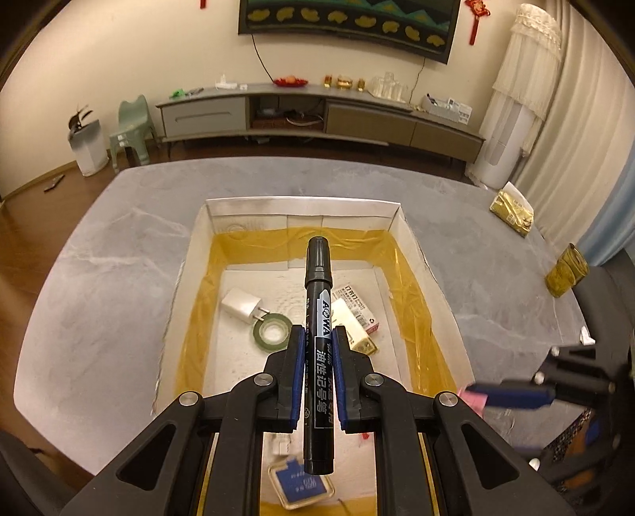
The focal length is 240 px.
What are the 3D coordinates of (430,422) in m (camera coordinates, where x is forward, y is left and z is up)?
(0.062, -0.037, -0.050)

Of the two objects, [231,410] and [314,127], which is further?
[314,127]

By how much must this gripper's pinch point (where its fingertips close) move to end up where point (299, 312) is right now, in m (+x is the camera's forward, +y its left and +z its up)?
(0.171, 0.022, -0.020)

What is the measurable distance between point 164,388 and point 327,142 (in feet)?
5.80

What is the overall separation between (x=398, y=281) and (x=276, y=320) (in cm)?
15.3

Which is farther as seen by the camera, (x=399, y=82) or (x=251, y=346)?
(x=399, y=82)

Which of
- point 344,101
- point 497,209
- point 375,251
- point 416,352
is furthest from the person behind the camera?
point 344,101

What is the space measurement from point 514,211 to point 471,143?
1.27m

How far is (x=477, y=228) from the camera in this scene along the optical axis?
0.47 m

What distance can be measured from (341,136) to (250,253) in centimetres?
136.7

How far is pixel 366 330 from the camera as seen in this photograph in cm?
27.8

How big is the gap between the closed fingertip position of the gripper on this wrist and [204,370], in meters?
0.16

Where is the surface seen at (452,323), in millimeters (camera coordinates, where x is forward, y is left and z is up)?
(180, -114, -46)

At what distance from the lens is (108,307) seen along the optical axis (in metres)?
0.27

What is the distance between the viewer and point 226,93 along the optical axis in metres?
1.13

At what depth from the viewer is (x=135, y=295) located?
286 mm

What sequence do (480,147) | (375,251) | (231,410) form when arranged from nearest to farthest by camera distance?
(231,410) < (375,251) < (480,147)

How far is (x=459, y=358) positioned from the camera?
16.6cm

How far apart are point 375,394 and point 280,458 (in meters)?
0.20

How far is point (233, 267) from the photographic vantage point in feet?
1.05

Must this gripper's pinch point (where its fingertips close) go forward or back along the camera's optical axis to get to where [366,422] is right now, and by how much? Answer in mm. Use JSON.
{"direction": "back", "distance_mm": 66}

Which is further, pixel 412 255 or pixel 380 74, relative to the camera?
pixel 380 74

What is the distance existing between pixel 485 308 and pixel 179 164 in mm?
738

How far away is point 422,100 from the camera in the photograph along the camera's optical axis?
1408 mm

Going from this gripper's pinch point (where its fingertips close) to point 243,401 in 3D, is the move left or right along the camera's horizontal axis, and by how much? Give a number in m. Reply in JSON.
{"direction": "left", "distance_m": 0.023}

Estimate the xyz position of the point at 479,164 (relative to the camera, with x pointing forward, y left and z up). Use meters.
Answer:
(1.469, -1.262, 0.815)

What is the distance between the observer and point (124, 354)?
0.23 meters
